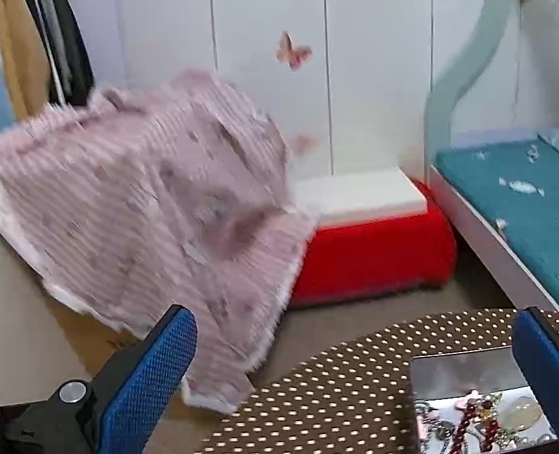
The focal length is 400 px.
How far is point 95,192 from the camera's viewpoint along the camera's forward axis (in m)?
0.711

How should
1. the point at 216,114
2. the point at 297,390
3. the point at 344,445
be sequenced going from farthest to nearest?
1. the point at 216,114
2. the point at 297,390
3. the point at 344,445

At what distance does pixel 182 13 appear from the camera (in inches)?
47.89

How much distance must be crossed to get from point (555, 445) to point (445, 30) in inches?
56.70

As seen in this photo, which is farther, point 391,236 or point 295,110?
point 295,110

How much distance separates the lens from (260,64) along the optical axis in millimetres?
1321

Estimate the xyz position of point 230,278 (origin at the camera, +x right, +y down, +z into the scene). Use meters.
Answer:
(-0.130, 0.132, 1.024)

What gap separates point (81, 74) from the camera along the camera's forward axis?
1125mm

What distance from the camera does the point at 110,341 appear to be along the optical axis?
95.5 centimetres

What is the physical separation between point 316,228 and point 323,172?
33.8 cm

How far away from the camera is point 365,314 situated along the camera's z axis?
4.506ft

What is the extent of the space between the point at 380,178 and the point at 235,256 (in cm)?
63.9

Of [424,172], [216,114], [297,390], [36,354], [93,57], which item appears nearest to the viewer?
[297,390]

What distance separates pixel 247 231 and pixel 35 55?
834 mm

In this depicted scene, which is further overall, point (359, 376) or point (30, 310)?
point (30, 310)

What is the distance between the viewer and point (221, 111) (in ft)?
3.575

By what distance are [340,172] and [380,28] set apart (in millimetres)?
578

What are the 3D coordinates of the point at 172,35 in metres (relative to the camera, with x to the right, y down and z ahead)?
(-0.404, -0.657, 1.250)

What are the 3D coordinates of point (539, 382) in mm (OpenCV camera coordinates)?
(66, 43, 82)

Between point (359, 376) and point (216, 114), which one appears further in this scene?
point (216, 114)

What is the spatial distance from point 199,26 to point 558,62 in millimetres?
1461

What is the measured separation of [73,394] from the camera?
75 mm

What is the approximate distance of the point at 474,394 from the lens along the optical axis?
295 mm
